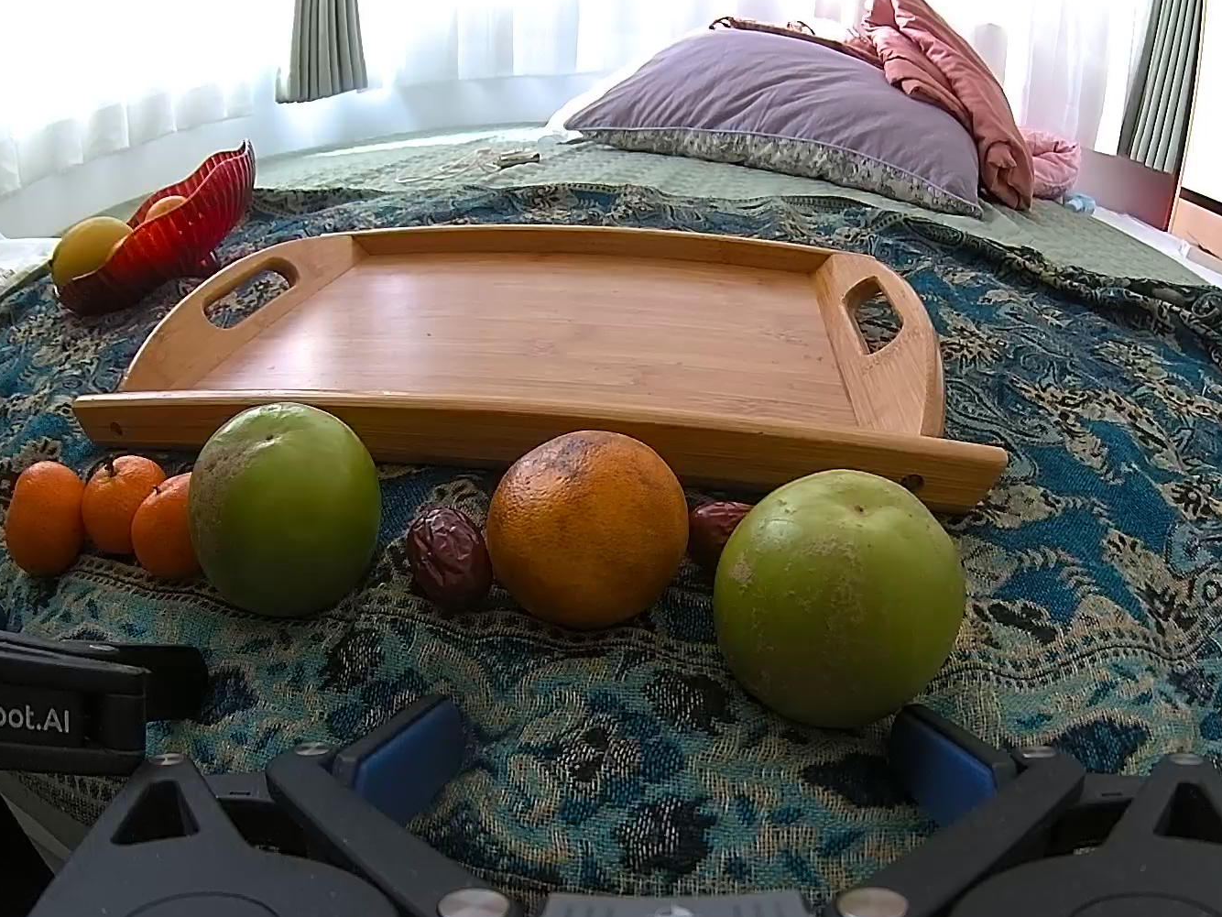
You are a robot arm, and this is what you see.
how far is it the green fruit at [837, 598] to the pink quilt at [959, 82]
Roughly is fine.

About 115 centimetres

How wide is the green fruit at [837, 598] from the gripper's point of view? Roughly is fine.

About 5 centimetres

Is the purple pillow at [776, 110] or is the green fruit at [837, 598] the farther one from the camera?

The purple pillow

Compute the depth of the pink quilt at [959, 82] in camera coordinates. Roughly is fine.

About 86 centimetres

